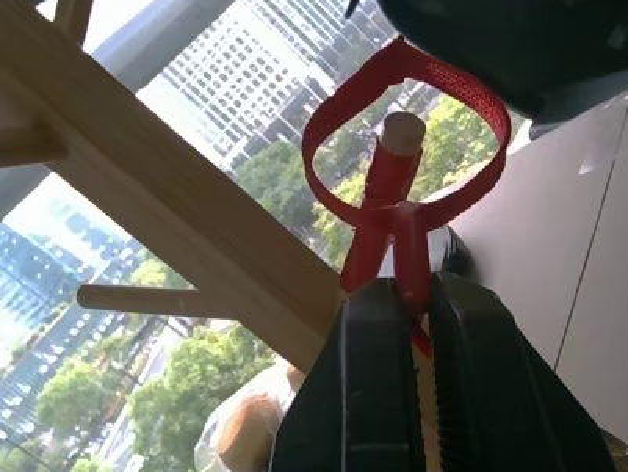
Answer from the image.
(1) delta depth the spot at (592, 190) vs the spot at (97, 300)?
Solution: 24.5 cm more distance.
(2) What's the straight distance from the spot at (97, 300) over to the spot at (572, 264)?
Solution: It's about 31.5 cm.
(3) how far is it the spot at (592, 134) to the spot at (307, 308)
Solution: I get 45.3 cm.
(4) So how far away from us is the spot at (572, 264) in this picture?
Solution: Approximately 40.7 cm.
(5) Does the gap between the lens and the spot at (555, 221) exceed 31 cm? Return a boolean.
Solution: true
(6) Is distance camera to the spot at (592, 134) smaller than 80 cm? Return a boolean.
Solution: true
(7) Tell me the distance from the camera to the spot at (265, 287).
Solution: 15.4 cm.
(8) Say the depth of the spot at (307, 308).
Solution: 15.6 cm or so.
